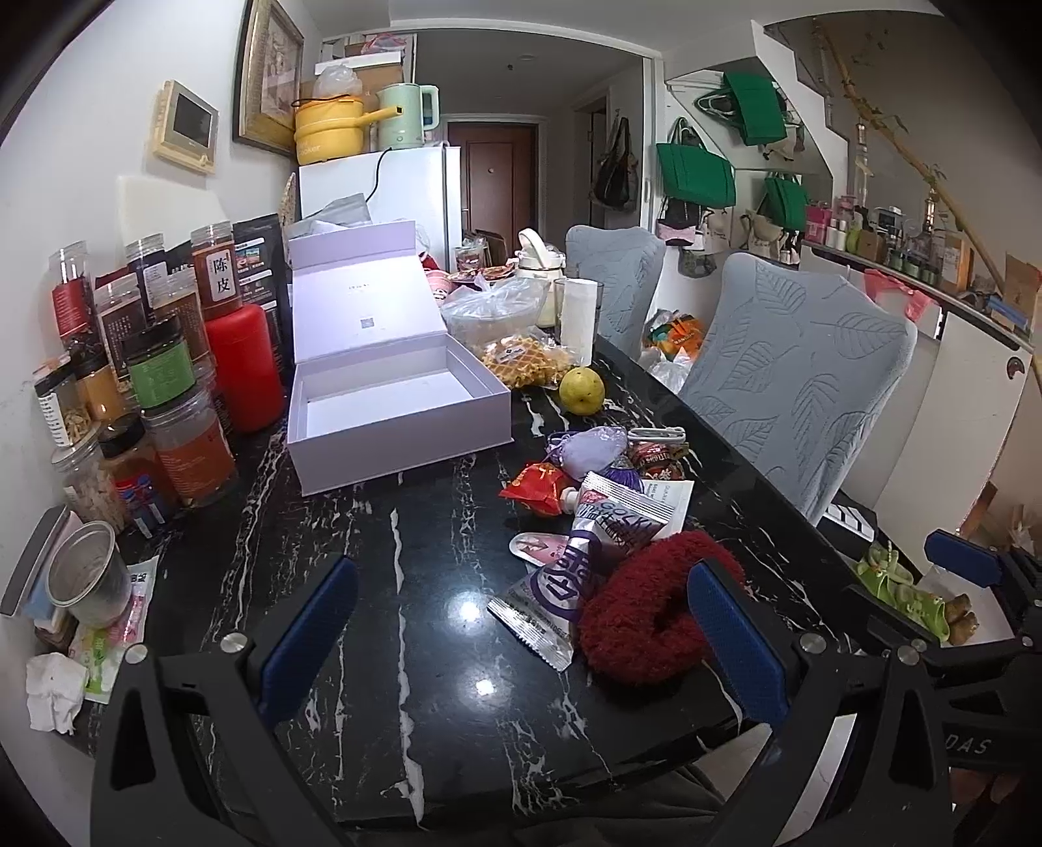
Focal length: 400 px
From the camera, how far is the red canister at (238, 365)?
38.9 centimetres
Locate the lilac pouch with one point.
(590, 450)
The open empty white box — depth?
49.7 centimetres
